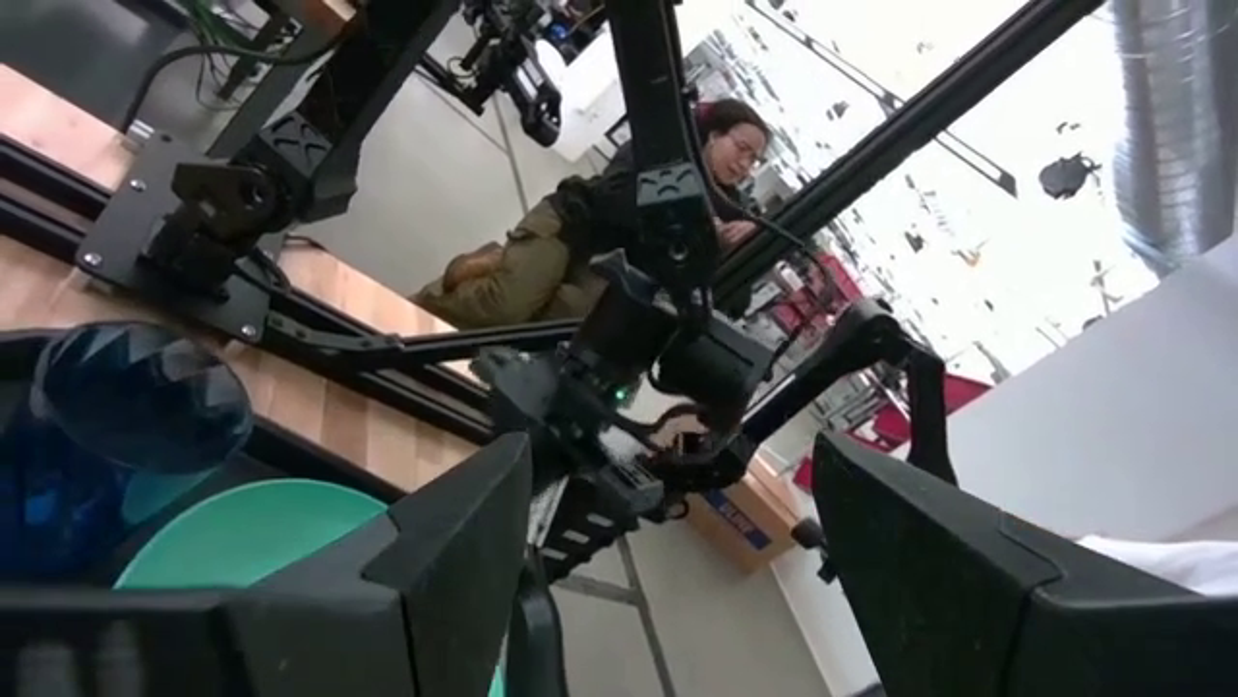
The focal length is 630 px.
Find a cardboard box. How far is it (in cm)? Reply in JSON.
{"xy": [745, 515], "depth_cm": 309.3}
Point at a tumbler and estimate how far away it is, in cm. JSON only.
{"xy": [84, 471], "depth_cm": 29.3}
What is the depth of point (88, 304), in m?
0.423
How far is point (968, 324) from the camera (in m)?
4.252
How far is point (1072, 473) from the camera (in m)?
2.879
